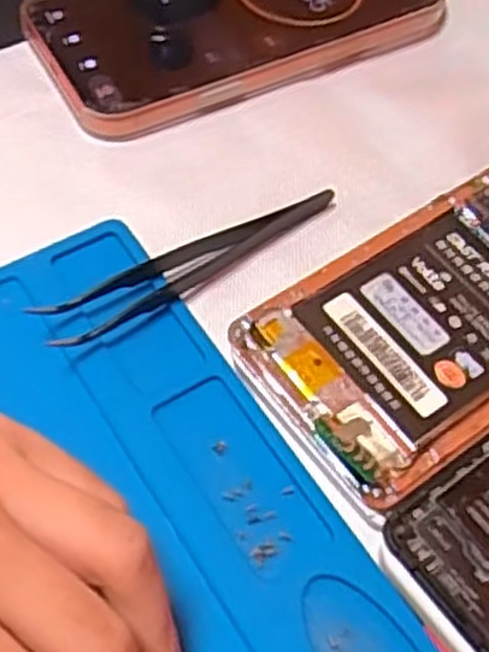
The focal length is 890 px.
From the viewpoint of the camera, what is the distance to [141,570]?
201 mm

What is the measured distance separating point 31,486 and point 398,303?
0.140m

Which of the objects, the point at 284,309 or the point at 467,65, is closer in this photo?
the point at 284,309

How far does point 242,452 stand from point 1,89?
0.172 metres

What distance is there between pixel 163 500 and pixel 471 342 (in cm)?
10.8

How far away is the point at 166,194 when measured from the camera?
0.319 metres

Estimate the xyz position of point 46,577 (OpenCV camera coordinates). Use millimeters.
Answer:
(-41, 51, 184)

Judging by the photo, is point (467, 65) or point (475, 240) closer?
point (475, 240)

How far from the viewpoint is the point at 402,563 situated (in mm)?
251

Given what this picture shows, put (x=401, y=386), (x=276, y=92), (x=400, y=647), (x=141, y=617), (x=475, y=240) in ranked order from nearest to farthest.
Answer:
(x=141, y=617) → (x=400, y=647) → (x=401, y=386) → (x=475, y=240) → (x=276, y=92)

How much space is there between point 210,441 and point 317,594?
2.04 inches

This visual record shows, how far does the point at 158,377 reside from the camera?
0.275 meters

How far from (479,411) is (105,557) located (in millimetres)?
126

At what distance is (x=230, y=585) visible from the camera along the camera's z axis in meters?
0.245

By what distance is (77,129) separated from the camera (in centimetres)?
32.7

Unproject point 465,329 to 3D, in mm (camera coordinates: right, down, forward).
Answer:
(69, 1, 288)

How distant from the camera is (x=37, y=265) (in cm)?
29.2

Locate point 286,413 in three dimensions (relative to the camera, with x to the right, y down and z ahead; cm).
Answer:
(1.2, 2.6, 26.8)

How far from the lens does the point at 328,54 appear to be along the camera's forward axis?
1.162 feet

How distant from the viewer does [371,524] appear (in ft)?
0.846

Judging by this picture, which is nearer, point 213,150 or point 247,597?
point 247,597

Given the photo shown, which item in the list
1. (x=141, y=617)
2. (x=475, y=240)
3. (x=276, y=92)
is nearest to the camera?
(x=141, y=617)

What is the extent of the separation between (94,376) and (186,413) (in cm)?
3.1
